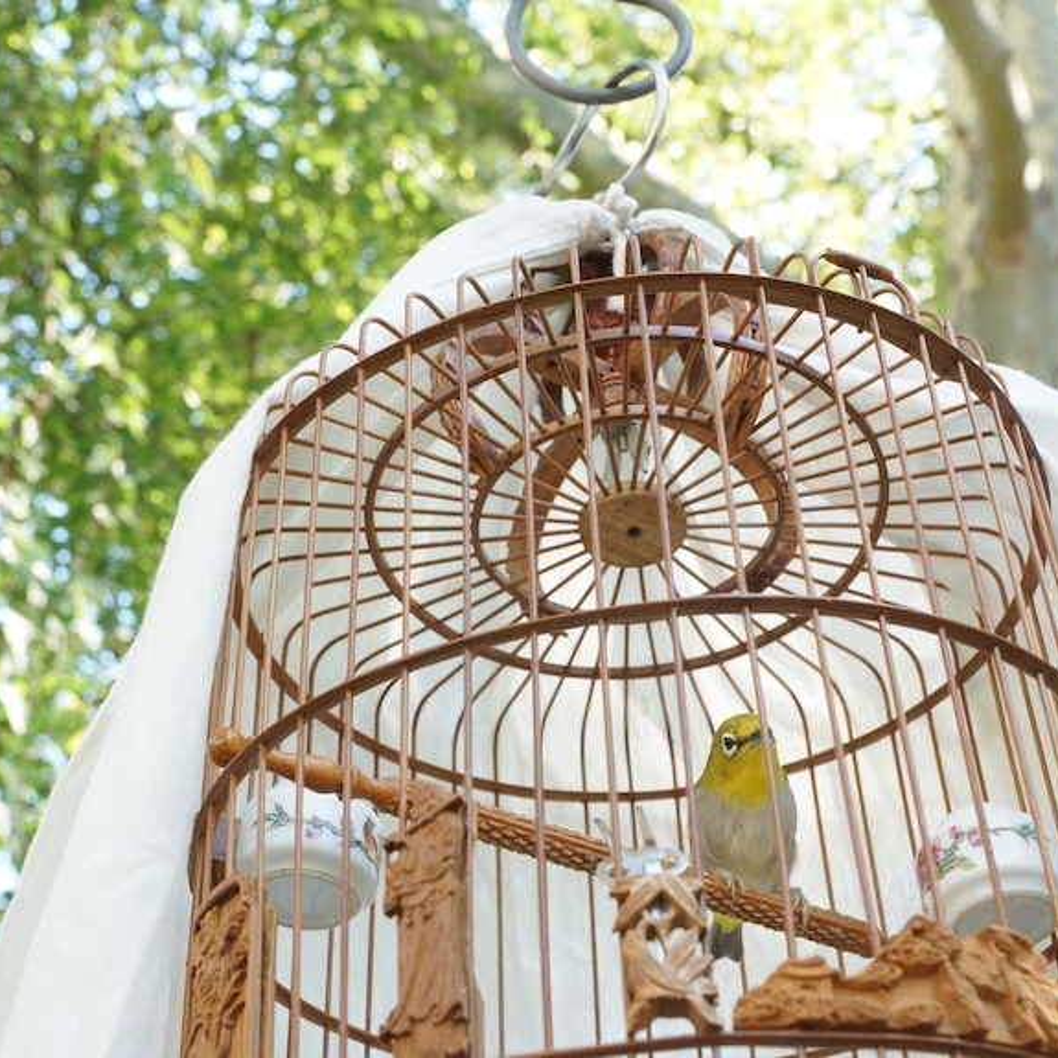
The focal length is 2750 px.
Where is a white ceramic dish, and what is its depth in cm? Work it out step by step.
Location: (310, 854)
Opposite edges: (241, 810), (376, 895)
Span in pixels = √((376 − 241)² + (895 − 810)²) = 160 px
Real span ≈ 5.7 cm
Distance from the camera = focal length × real span / span in pixels = 2750 × 5.7 / 160 = 98.0 cm
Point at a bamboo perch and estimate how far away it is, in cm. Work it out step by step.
Location: (556, 843)
Opposite edges: (208, 744), (871, 943)
Span in pixels = √((871 − 208)² + (943 − 744)²) = 692 px
Real span ≈ 25.3 cm
Distance from the camera = focal length × real span / span in pixels = 2750 × 25.3 / 692 = 100.5 cm
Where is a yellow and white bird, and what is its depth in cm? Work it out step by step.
Location: (744, 821)
Opposite edges: (740, 961), (744, 713)
Span in pixels = √((744 − 740)² + (961 − 713)²) = 248 px
Real span ≈ 9.9 cm
Distance from the camera = focal length × real span / span in pixels = 2750 × 9.9 / 248 = 109.8 cm
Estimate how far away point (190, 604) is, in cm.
103.7
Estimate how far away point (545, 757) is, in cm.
127.6
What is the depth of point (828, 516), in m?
1.256
